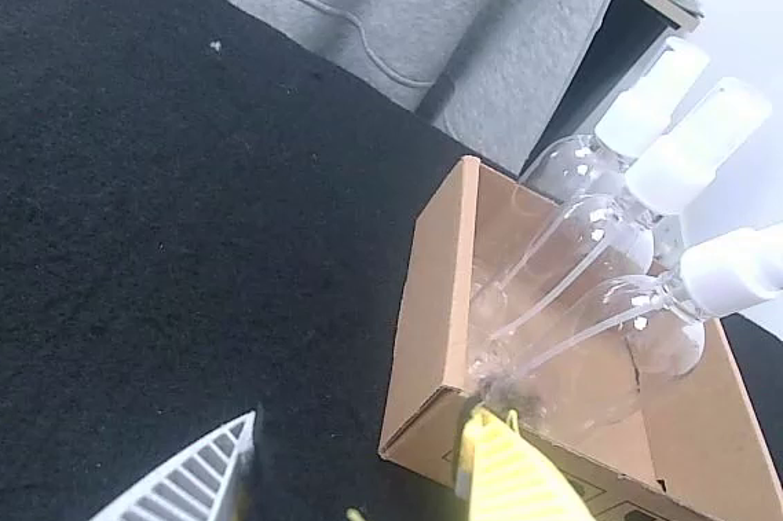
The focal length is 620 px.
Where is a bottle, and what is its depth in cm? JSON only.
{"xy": [632, 338], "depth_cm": 20.6}
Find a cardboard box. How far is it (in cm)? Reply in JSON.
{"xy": [677, 480], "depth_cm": 28.1}
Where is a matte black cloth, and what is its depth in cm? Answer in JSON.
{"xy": [157, 223], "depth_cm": 25.1}
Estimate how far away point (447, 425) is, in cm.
21.1
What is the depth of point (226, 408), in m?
0.22
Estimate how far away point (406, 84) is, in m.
0.58
